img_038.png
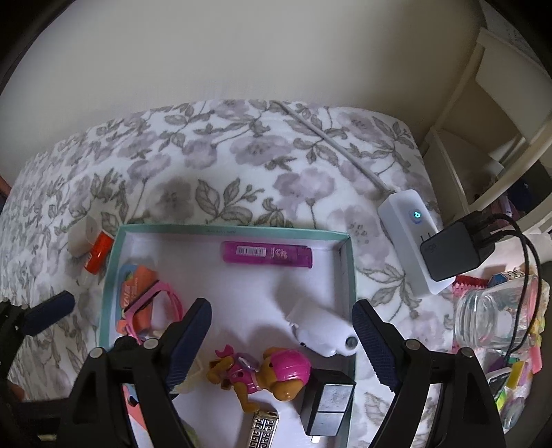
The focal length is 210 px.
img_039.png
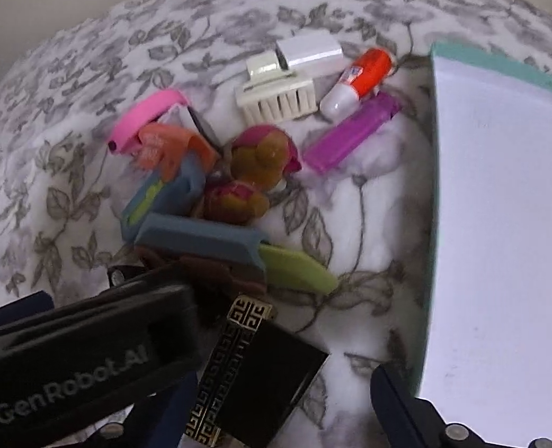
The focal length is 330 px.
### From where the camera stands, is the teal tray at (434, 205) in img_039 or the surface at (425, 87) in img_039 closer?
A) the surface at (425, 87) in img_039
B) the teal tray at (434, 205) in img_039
B

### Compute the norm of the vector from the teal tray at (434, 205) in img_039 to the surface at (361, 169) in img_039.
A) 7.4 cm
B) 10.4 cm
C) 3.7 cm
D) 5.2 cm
D

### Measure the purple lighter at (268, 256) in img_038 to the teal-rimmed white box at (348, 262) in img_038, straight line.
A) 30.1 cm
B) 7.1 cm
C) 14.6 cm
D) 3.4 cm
B

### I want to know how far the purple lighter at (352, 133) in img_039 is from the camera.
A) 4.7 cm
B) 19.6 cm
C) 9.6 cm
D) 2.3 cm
B

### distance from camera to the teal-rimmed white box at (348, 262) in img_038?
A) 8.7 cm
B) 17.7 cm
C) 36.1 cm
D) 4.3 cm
B

